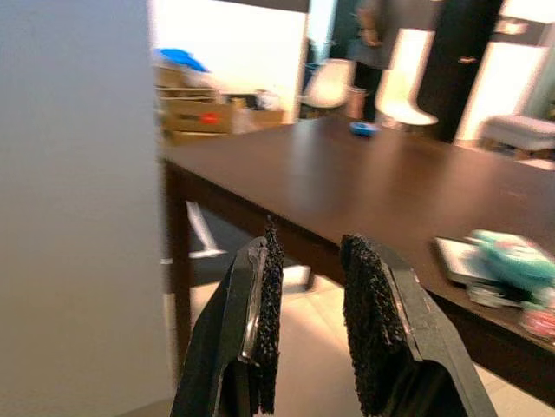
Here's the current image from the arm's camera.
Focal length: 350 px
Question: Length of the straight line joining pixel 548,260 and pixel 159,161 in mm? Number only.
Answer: 567

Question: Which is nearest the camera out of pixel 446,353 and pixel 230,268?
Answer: pixel 446,353

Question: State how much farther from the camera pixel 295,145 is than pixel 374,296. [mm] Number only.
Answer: 746

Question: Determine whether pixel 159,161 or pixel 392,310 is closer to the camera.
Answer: pixel 392,310

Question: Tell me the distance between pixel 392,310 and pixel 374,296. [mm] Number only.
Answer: 6

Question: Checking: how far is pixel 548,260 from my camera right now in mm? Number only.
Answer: 360

